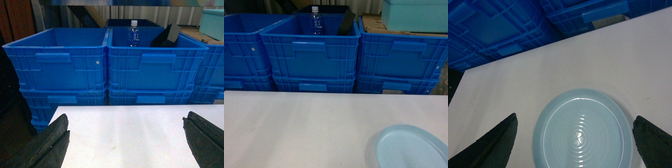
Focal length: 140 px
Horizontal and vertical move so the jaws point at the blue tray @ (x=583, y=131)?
Move 2.7 cm right and 12.7 cm down.
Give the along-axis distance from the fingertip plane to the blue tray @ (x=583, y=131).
Roughly 10.4 cm.
